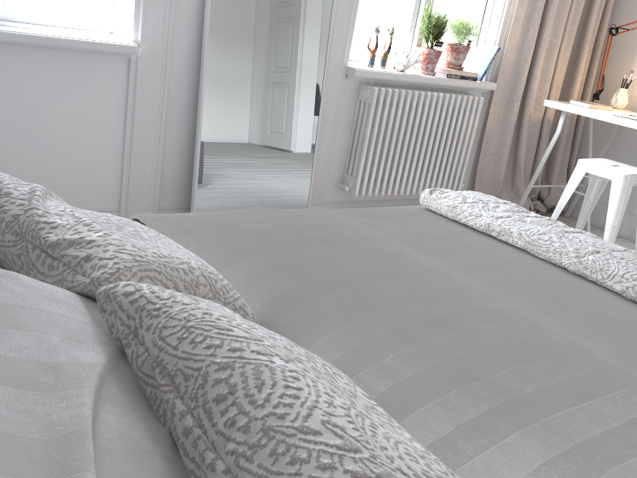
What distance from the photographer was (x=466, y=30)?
3.71 m

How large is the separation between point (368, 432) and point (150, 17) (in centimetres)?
251

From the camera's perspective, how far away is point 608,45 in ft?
14.0

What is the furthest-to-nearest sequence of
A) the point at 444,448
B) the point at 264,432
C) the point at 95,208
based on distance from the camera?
the point at 95,208 → the point at 444,448 → the point at 264,432

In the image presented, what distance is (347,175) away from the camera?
3.60 metres

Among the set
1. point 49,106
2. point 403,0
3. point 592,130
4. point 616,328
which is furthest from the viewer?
point 592,130

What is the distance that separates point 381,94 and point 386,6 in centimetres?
52

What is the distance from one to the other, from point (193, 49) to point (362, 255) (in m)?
1.88

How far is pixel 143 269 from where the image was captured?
0.86 meters

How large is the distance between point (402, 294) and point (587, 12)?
363 centimetres

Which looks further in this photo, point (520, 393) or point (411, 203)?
point (411, 203)

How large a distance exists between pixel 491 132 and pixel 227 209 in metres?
1.85

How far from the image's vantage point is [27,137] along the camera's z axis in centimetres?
262

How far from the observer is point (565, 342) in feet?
3.67

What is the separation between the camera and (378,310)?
3.62 ft

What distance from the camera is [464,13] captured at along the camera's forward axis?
3.69m

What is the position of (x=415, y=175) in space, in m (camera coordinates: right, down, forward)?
(0.56, -0.37, 3.77)

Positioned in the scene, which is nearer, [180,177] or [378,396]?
[378,396]

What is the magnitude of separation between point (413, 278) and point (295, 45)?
2.10m

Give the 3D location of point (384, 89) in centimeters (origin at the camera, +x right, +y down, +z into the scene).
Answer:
(35, -78, 340)

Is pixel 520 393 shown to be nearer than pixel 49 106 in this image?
Yes

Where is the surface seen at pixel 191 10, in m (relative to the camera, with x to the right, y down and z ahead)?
(-0.56, -1.00, 2.81)

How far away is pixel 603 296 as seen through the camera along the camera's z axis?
150 cm
